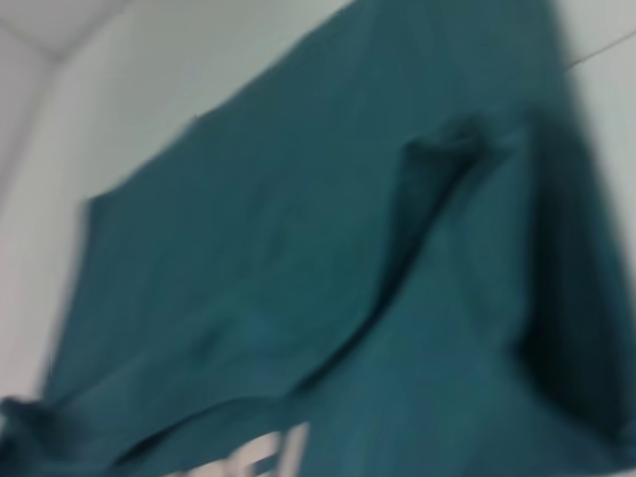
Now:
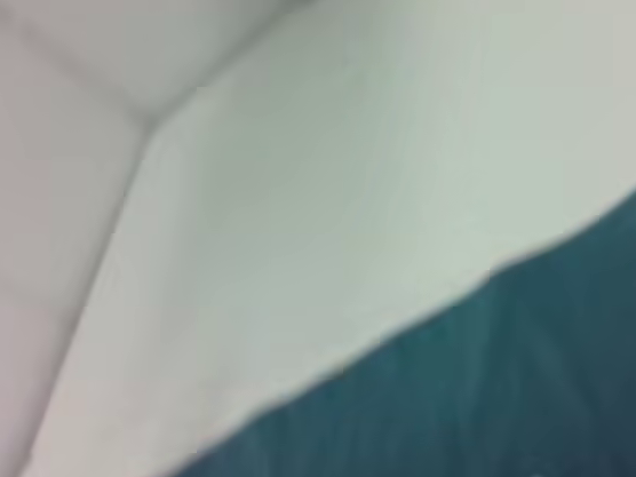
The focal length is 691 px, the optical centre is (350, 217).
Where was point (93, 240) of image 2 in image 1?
out of view
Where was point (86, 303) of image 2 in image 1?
out of view
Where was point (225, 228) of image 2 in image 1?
[118, 158]
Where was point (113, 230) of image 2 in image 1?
[6, 172]
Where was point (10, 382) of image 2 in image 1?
out of view
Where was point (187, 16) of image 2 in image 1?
out of view
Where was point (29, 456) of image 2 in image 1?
out of view
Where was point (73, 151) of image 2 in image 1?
out of view
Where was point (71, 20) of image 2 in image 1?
out of view
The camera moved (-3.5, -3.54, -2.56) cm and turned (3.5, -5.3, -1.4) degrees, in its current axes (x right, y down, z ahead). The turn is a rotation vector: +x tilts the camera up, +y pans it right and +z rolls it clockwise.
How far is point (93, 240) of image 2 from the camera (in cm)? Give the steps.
In image 1: out of view, so can't triangulate
Estimated depth ≈ 108.4 cm
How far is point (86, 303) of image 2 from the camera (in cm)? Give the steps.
In image 1: out of view, so can't triangulate
Estimated depth ≈ 103.6 cm
